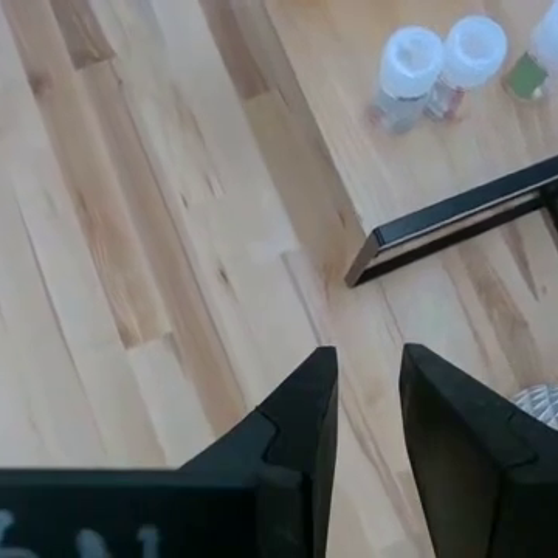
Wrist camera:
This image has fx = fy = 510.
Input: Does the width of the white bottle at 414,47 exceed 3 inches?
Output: No
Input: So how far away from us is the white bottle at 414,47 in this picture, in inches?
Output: 10.3
